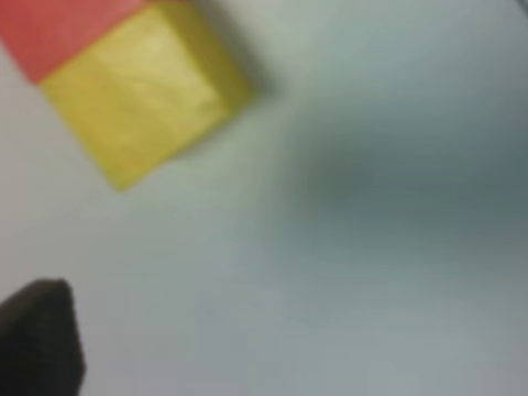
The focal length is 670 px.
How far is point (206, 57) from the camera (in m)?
0.183
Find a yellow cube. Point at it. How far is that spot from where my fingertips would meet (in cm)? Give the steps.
Where the fingertips would meet: at (334, 299), depth ~ 12.0 cm
Yellow cube: at (157, 81), depth ~ 17.6 cm
Ahead = object depth - fingertip depth = 17.6 - 12.0 = 5.6 cm
Right of the fingertips ~ -4.5 cm
Down from the fingertips ~ -4.3 cm
Total distance = sqrt(ahead**2 + right**2 + down**2) = sqrt(5.6**2 + (-4.5)**2 + (-4.3)**2) = 8.4 cm
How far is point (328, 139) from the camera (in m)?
0.212
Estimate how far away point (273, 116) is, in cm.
21.1
